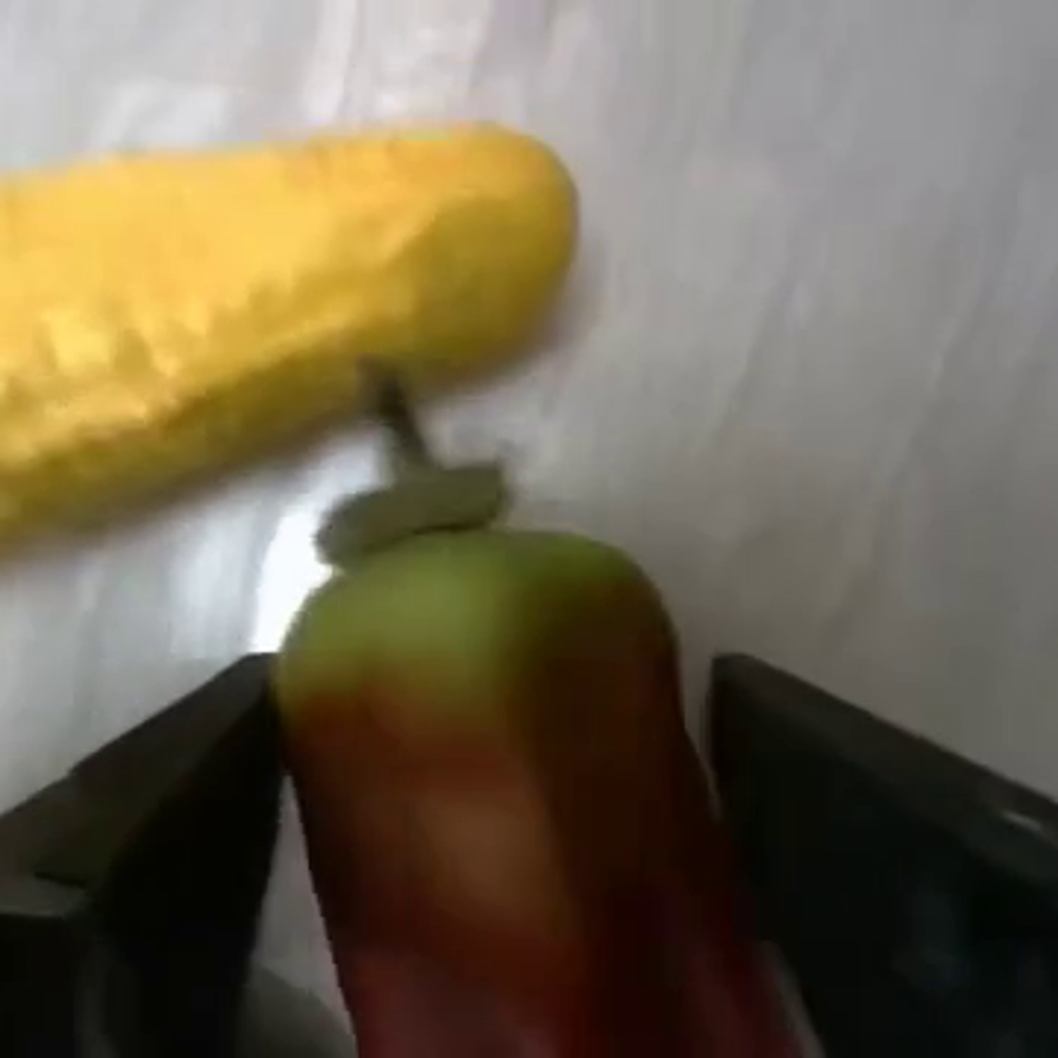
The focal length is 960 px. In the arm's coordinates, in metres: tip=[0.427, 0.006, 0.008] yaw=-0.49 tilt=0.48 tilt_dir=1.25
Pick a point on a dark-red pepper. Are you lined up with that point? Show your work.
Dark-red pepper: at (477, 794)
Where the gripper would land: (500, 704)
Error right in the image ≈ -0.002 m
Error up in the image ≈ -0.007 m
Image right, in the arm's axes = (cos(yaw), sin(yaw)) = (cos(-0.49), sin(-0.49)) = (0.882, -0.471)
Image up, in the arm's axes = (-sin(yaw), cos(yaw)) = (0.471, 0.882)
Move = error right × image right + error up × image up = -0.002 × (0.882, -0.471) + (-0.007) × (0.471, 0.882) = (-0.005, -0.005) m
New position = tip + move = (0.427, 0.006) + (-0.005, -0.005) = (0.422, 0.001) m
Length of the move = √((-0.005)² + (-0.005)²) = 0.007 m
Lined up (within 0.02 m)? 0.007 < 0.02, so yes
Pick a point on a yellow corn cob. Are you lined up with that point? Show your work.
Yellow corn cob: at (24, 354)
Where the gripper would land: (500, 704)
Error right in the image ≈ -0.046 m
Error up in the image ≈ 0.035 m
Image right, in the arm's axes = (cos(yaw), sin(yaw)) = (cos(-0.49), sin(-0.49)) = (0.882, -0.471)
Image up, in the arm's axes = (-sin(yaw), cos(yaw)) = (0.471, 0.882)
Move = error right × image right + error up × image up = -0.046 × (0.882, -0.471) + 0.035 × (0.471, 0.882) = (-0.024, 0.053) m
New position = tip + move = (0.427, 0.006) + (-0.024, 0.053) = (0.403, 0.059) m
Length of the move = √((-0.024)² + 0.053²) = 0.058 m
Lined up (within 0.02 m)? 0.058 ≥ 0.02, so no
